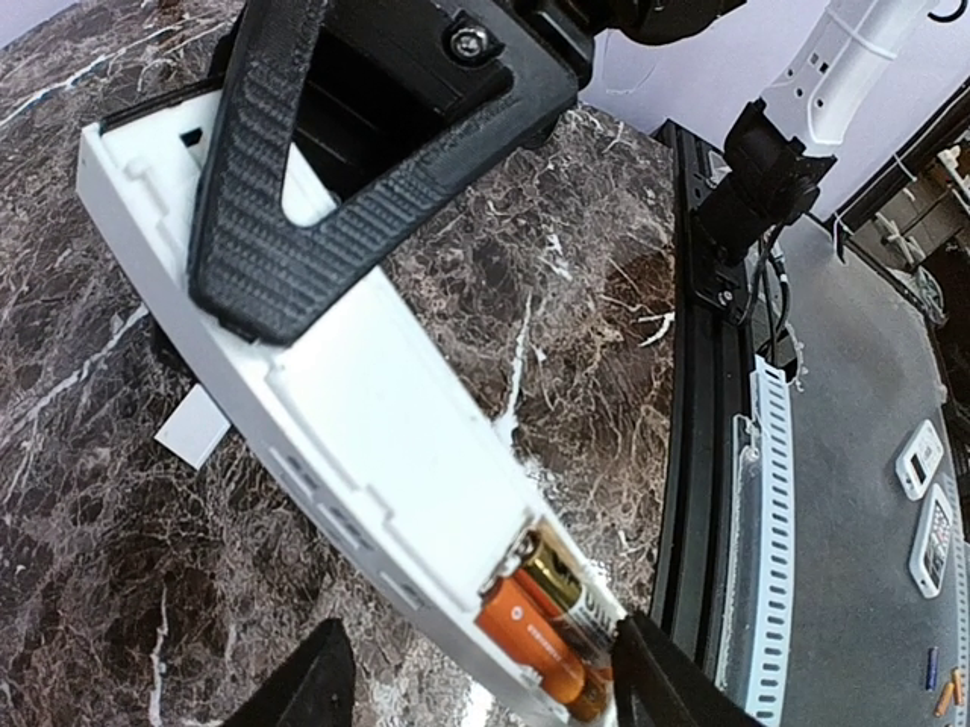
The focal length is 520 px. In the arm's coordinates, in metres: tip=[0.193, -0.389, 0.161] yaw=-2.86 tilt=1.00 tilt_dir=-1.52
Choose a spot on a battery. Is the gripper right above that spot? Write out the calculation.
Battery: pixel (510, 620)
Where the gripper would land: (484, 640)
Error right in the picture ≈ -0.001 m
Error up in the picture ≈ 0.003 m
Picture right, in the arm's axes = (cos(yaw), sin(yaw)) = (cos(-2.86), sin(-2.86)) = (-0.961, -0.278)
Picture up, in the arm's axes = (-sin(yaw), cos(yaw)) = (0.278, -0.961)
Move = error right · picture right + error up · picture up = -0.001 · (-0.961, -0.278) + 0.003 · (0.278, -0.961) = (0.002, -0.003) m
Goal = tip + move = (0.193, -0.389) + (0.002, -0.003) = (0.195, -0.392) m
Length of the move = √(0.002² + (-0.003)²) = 0.004 m
Lined up (within 0.02 m)? 0.004 < 0.02, so yes
